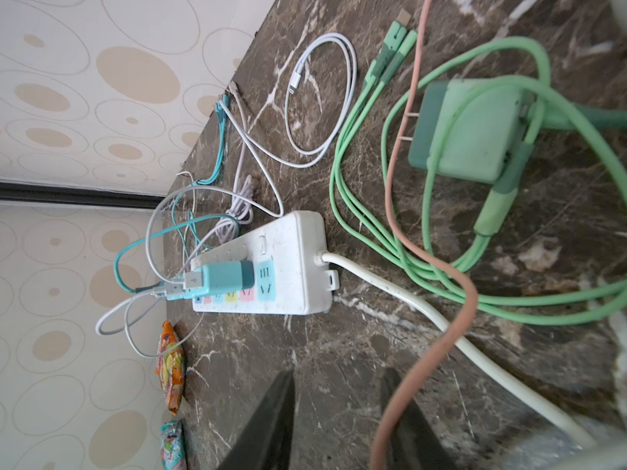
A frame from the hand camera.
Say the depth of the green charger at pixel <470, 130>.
0.112 m

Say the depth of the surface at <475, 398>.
0.133 m

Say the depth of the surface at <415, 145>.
0.134 m

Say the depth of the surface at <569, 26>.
0.103 m

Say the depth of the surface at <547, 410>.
0.107 m

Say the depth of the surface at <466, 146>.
0.114 m

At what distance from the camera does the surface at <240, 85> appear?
0.374 m

